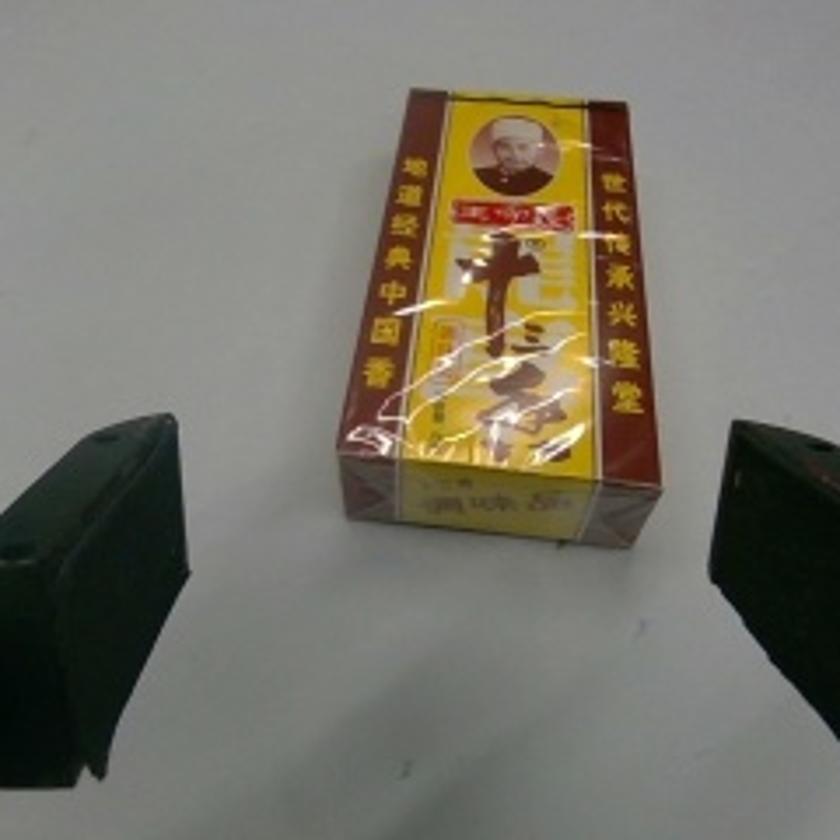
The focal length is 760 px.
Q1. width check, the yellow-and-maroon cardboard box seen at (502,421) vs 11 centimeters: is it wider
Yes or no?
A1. No.

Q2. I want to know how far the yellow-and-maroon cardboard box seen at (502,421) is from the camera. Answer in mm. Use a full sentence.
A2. The yellow-and-maroon cardboard box seen at (502,421) lies at roughly 141 millimeters from the camera.

